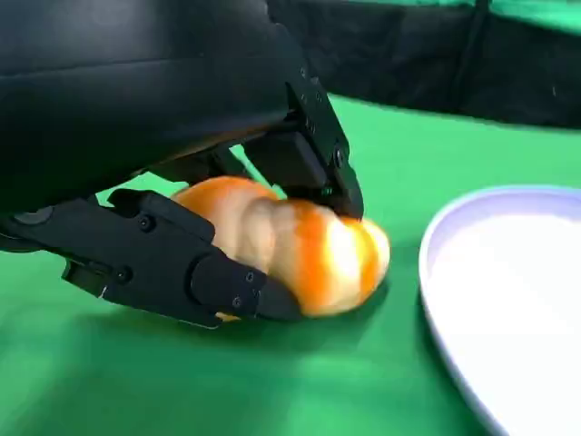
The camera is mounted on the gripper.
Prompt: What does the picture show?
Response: A black gripper holds an orange and cream bread-like object above a green surface, beside a white dish.

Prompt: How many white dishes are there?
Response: There is one white dish.

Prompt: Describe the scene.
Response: A black robotic gripper is closed around an orange and pale striped object that looks like a bread roll, over a bright green surface. A round white dish with a pale purple-looking rim is partly visible on the right. Something dark runs along the back of the green surface.

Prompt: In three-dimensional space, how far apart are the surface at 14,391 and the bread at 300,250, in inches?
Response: 4.3

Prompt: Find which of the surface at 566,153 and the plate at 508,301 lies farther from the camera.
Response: surface at 566,153

